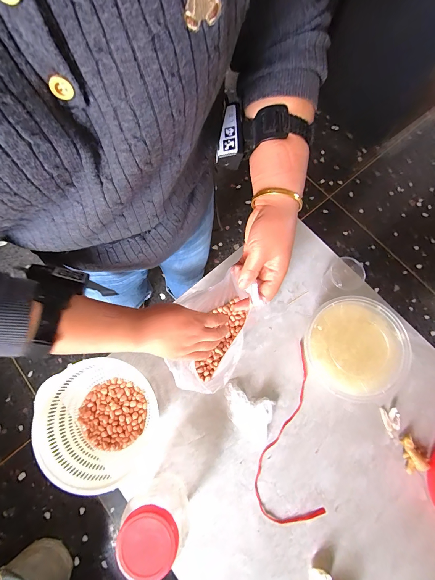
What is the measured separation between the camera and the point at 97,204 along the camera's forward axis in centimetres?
21.7

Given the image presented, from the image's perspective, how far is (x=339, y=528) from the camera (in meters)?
0.49

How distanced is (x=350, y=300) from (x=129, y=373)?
46.9 cm

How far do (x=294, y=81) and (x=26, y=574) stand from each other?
52.29 inches

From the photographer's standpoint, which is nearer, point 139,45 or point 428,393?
point 139,45

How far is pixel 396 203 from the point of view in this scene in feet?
4.09

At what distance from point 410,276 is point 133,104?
4.444 ft

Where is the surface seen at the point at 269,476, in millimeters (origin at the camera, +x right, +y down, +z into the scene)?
(101, 364, 516)

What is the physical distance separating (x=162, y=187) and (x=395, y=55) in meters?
1.50

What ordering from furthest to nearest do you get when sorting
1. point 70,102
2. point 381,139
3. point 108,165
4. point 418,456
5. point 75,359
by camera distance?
point 381,139
point 75,359
point 418,456
point 108,165
point 70,102

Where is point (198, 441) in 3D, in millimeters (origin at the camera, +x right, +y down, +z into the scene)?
(-38, 308, 537)

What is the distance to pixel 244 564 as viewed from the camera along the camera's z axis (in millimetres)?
481

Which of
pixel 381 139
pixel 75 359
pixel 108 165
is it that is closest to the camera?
pixel 108 165

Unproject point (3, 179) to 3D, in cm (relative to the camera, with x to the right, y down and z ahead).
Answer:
(-13.1, -6.8, 16.2)

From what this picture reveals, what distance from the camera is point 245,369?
1.871ft

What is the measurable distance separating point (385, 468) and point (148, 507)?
448 mm

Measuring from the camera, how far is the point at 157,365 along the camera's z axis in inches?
22.52

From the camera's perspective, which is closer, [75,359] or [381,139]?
[75,359]

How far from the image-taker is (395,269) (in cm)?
118.1

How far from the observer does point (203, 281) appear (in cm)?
62.6

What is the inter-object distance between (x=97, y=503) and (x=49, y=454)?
76.5cm

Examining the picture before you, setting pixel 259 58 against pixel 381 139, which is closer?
pixel 259 58

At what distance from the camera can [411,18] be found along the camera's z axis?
3.455ft
